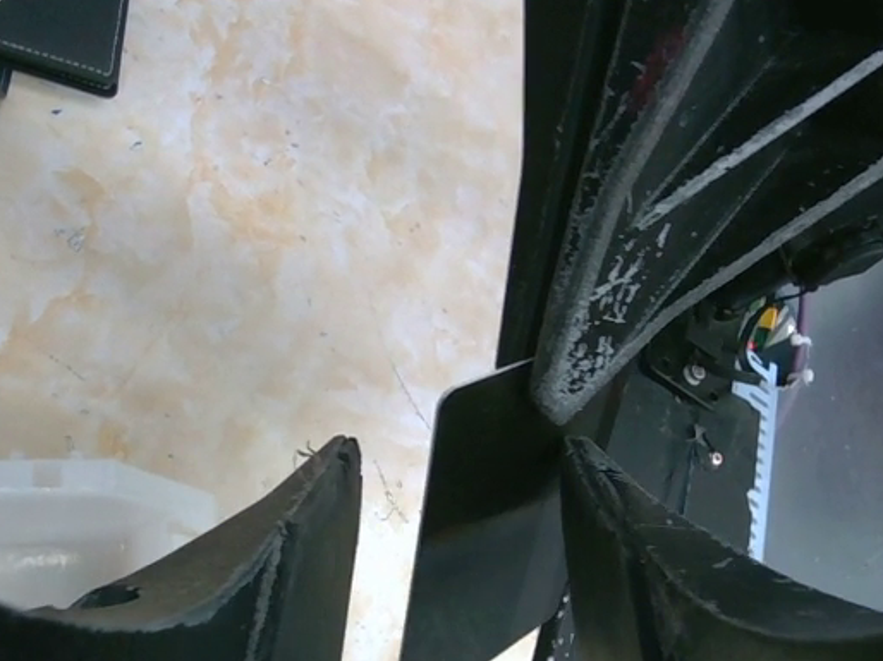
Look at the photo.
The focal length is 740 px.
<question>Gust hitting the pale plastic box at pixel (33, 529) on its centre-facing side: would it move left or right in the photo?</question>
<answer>Left</answer>
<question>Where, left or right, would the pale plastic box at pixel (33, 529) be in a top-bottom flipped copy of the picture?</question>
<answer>Left</answer>
